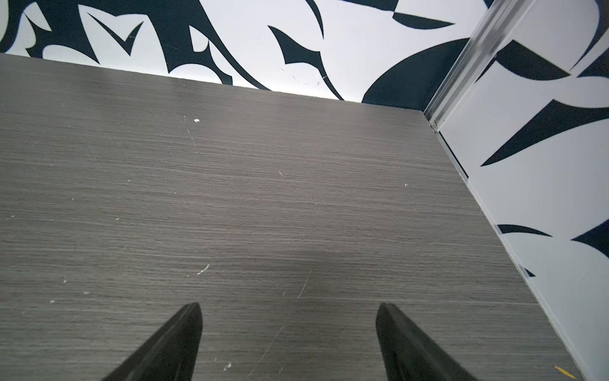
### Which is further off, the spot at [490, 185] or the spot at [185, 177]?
the spot at [490, 185]

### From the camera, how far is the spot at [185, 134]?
~29.6 cm

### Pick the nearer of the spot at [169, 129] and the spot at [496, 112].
the spot at [169, 129]

